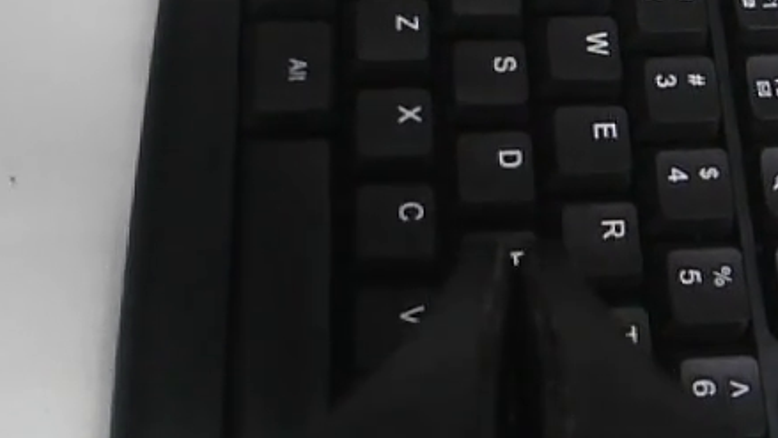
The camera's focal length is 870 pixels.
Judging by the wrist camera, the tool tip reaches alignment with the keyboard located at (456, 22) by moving up.
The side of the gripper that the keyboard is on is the left.
